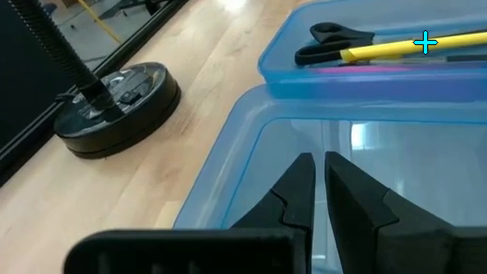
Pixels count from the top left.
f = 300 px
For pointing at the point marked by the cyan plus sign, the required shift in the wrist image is up.
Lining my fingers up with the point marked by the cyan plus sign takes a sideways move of 0.115 m right.
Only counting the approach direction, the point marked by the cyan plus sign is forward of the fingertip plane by 0.183 m.
